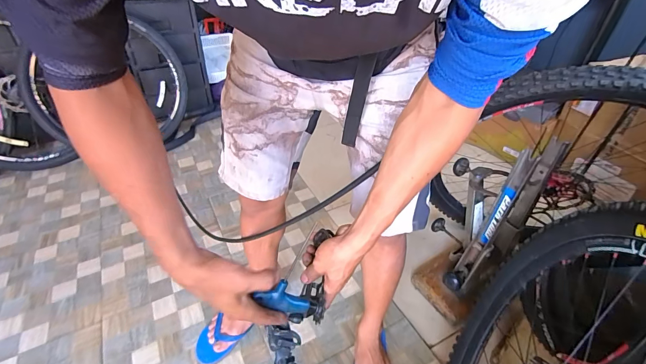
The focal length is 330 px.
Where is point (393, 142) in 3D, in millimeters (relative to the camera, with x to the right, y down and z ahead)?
(90, -50, 419)

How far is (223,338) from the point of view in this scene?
894 mm

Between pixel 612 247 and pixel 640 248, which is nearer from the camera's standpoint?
pixel 640 248

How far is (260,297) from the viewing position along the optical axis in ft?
1.50

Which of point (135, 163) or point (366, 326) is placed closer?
point (135, 163)

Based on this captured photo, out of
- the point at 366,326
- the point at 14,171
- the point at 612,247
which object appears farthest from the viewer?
the point at 14,171

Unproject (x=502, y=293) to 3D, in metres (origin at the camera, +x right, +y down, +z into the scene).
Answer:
(0.391, 0.241, 0.718)

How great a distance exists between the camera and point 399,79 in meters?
0.50

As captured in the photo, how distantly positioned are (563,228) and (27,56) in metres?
1.87

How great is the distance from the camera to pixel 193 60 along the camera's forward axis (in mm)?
1718

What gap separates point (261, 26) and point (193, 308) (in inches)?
36.83

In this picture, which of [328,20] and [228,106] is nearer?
[328,20]

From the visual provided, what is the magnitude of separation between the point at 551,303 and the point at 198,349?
2.820 feet

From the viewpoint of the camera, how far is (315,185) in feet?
5.51

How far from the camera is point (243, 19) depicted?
0.28m

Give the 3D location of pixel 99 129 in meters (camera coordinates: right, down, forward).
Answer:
(-0.227, -0.053, 0.335)

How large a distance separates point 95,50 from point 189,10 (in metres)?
1.59

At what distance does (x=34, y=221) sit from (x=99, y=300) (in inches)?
21.06

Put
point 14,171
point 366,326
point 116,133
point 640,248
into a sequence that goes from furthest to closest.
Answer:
point 14,171 > point 366,326 > point 640,248 > point 116,133

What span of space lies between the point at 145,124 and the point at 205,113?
155.5 centimetres

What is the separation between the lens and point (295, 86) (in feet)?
1.73

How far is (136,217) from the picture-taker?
0.36m

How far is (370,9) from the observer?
257mm
